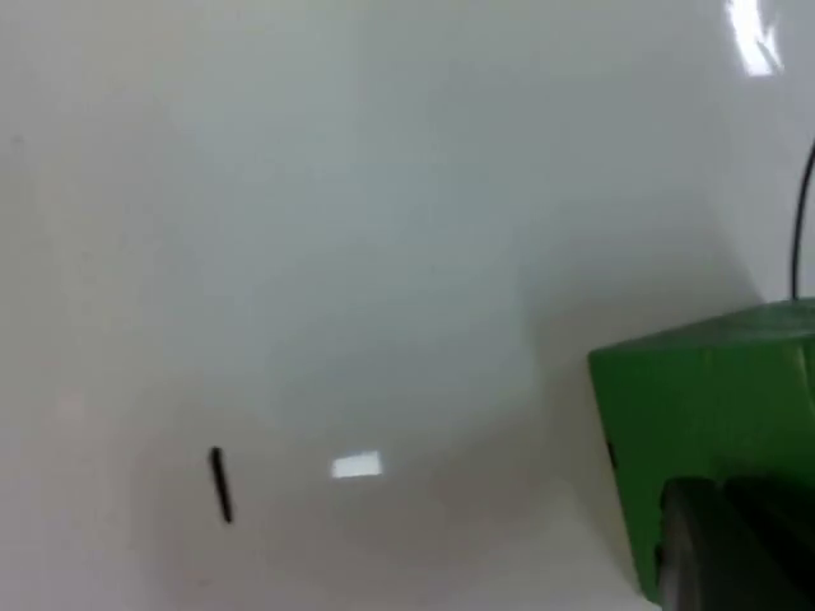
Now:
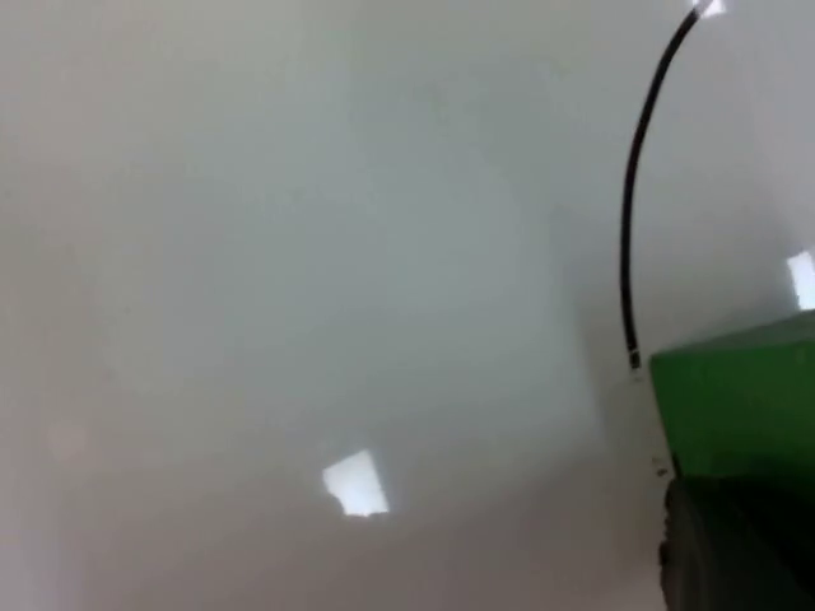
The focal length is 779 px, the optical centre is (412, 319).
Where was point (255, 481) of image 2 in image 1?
[510, 372]
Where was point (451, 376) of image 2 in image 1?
[653, 318]
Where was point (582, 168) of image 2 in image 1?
[763, 173]
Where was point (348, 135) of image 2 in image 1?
[597, 120]
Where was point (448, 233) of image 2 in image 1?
[661, 207]
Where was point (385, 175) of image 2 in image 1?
[620, 155]
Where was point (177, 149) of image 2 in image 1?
[480, 114]
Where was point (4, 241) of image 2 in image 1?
[362, 164]
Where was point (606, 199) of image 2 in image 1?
[779, 200]
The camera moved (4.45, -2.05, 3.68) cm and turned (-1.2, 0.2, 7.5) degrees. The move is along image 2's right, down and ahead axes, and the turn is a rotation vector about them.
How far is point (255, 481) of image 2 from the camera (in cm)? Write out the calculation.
In image 1: (510, 372)
Lens distortion: small
With the camera's turn undone = (510, 372) rotated by (1.2, -0.2, -7.5) degrees = (512, 343)
Shift in x = 512 - 255 = 257 px
Pixels from centre = 512 - 412 = 100 px
Depth = (focal length * move right - pixels from centre * move ahead) / shift = (779 * 4.45 - 100 * 3.68) / 257 = (3466.55 - 368) / 257 = 3098.55 / 257 = 12.1 cm
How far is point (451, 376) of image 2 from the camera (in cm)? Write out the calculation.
In image 1: (653, 318)
Lens distortion: small
With the camera's turn undone = (653, 318) rotated by (1.2, -0.2, -7.5) degrees = (647, 270)
Shift in x = 647 - 451 = 196 px
Pixels from centre = 647 - 412 = 235 px
Depth = (focal length * move right - pixels from centre * move ahead) / shift = (779 * 4.45 - 235 * 3.68) / 196 = (3466.55 - 864.8) / 196 = 2601.75 / 196 = 13.3 cm
